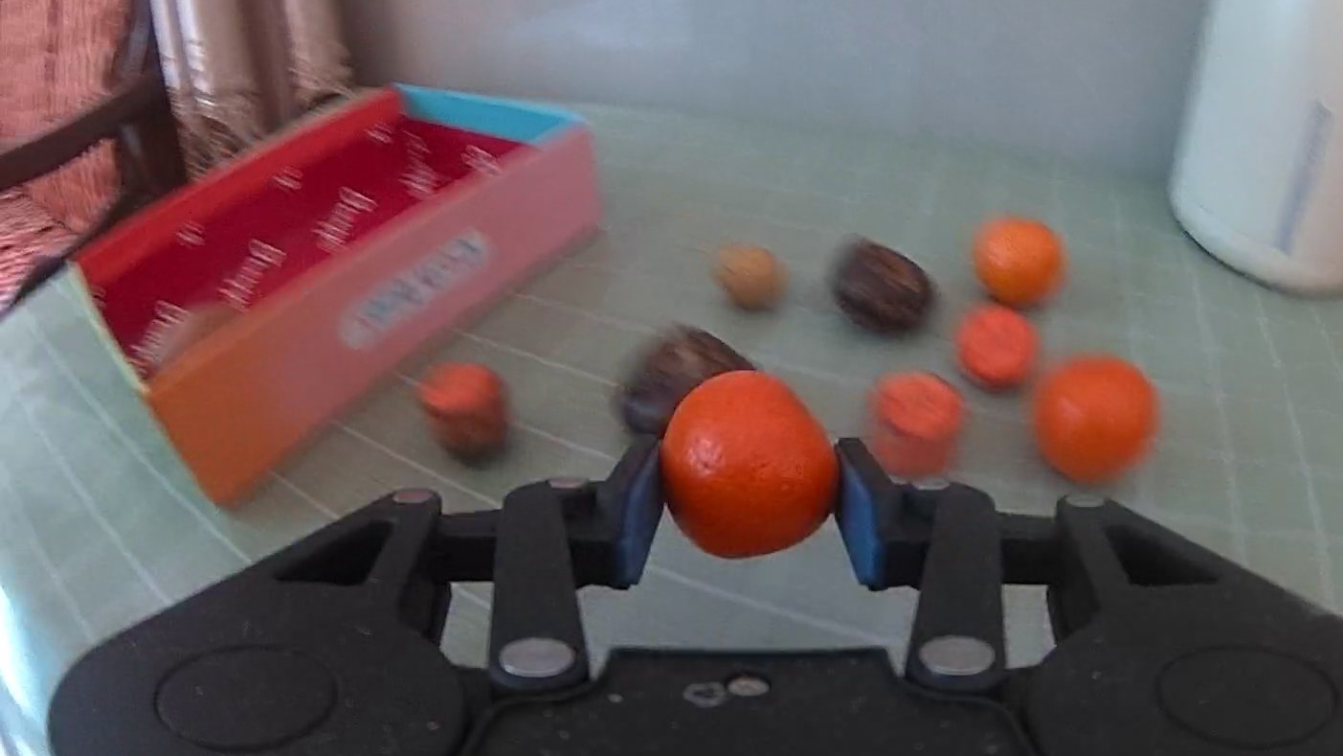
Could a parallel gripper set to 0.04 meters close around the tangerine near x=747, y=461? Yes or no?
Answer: yes
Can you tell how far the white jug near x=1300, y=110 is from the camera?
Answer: roughly 0.264 meters
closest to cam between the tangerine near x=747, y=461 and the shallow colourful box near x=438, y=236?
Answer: the tangerine
